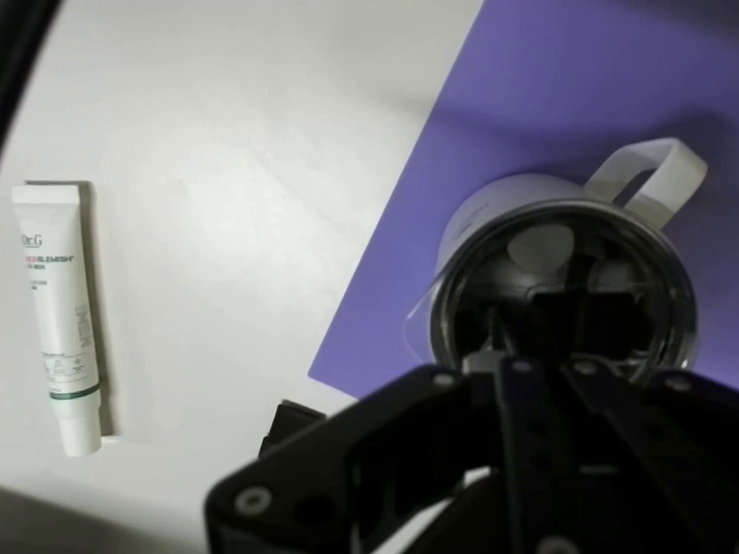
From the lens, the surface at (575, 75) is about 0.244 m away.
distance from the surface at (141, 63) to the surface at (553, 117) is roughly 0.192 m
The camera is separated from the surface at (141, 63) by 0.274 m.
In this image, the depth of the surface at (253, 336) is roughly 0.303 m.
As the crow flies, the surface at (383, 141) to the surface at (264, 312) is 0.107 m.
